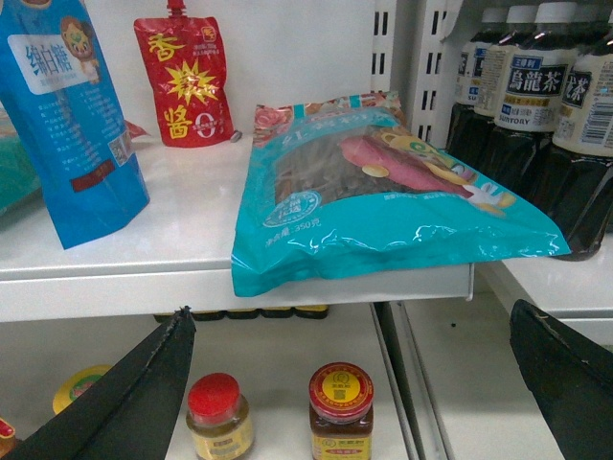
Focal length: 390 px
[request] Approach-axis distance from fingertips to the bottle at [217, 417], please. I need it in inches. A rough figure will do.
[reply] 7 inches.
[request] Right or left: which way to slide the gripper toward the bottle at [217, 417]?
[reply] Left.
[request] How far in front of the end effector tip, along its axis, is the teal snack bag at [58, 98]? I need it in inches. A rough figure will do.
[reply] 7 inches.
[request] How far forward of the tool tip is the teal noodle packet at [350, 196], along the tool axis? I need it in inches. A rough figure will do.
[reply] 6 inches.
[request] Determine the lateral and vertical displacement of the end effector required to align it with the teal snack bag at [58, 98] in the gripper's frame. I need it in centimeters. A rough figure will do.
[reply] Left 18 centimeters; up 2 centimeters.
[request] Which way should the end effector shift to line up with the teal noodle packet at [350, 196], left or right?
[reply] Right.
